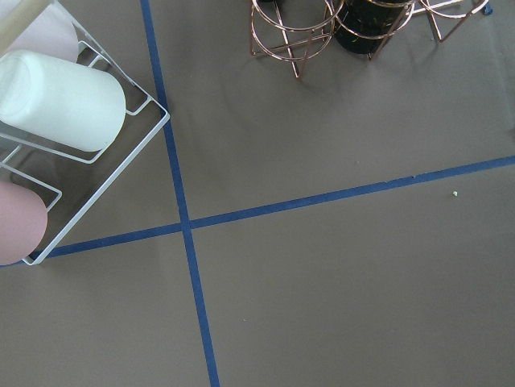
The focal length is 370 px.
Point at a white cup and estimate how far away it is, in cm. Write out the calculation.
Pixel: (67, 102)
Opposite edges: (48, 137), (70, 62)
Size in pixels = √((70 - 48)² + (137 - 62)²) = 78 px
Physical size ≈ 6.3 cm
Depth = focal length · physical size / size in pixels = 370 · 6.3 / 78 = 29.9 cm
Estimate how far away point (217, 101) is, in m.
0.435
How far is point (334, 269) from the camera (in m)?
0.420
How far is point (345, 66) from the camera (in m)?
0.440
